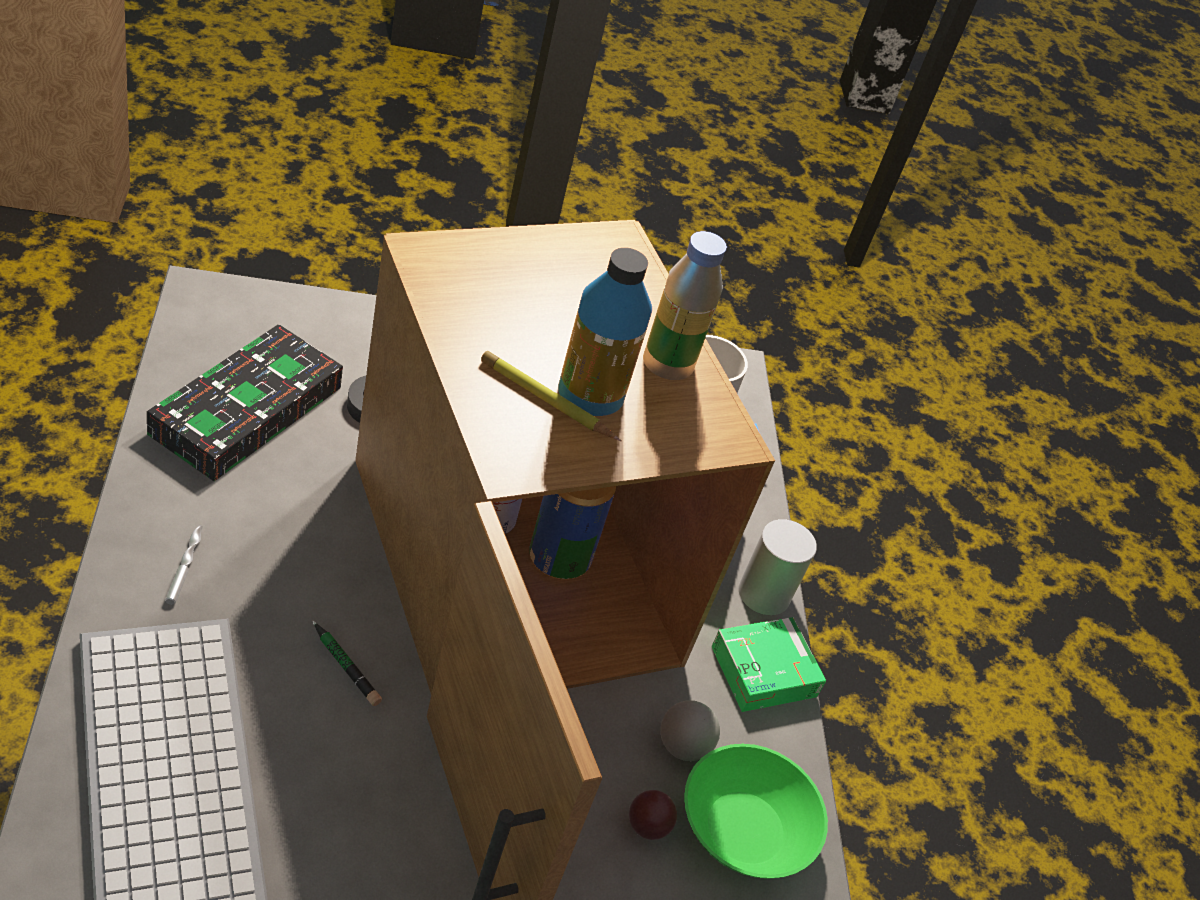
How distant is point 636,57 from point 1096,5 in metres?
1.834

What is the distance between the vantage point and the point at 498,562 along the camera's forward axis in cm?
103.5

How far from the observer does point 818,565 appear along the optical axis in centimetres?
264.0

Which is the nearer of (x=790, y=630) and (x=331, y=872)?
(x=331, y=872)

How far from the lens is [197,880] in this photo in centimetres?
111.7

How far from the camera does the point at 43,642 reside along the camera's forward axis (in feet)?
7.146

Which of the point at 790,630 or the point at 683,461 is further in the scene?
the point at 790,630

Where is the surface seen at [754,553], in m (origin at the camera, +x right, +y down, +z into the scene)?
(0.158, 0.106, 1.427)

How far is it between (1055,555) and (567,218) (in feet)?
4.292

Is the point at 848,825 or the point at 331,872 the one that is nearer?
the point at 331,872

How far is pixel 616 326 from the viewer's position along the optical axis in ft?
3.589

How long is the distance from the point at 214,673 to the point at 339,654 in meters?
0.114

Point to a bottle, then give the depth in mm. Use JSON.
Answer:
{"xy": [607, 335], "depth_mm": 1101}

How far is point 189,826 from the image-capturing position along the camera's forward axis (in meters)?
1.143

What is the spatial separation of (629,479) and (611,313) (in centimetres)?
13.5

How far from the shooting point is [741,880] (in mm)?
1235

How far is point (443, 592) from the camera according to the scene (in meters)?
1.221

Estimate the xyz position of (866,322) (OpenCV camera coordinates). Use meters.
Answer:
(0.609, -0.291, 3.194)
